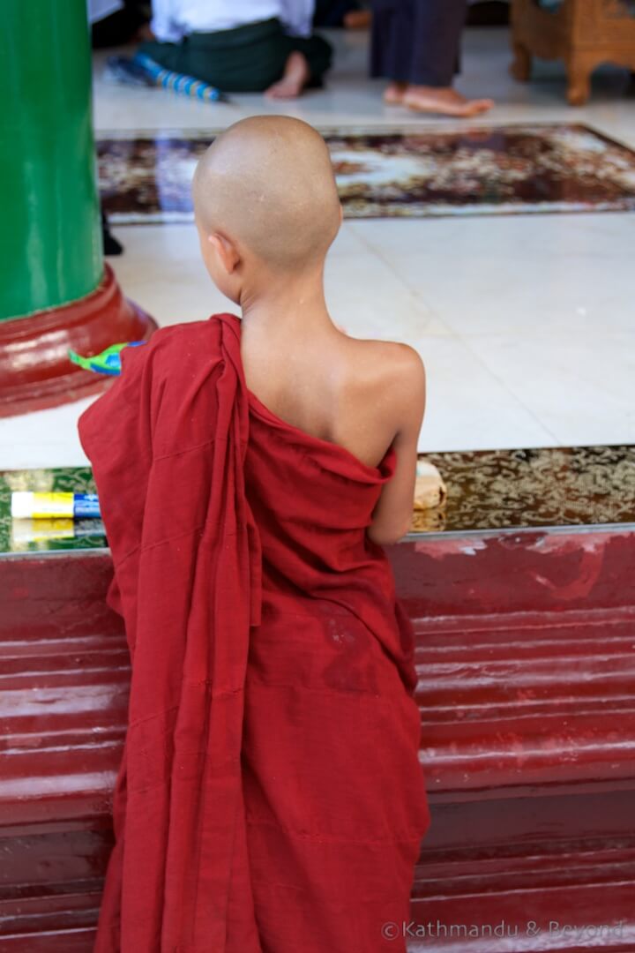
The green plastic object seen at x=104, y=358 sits 2.61m from the camera.
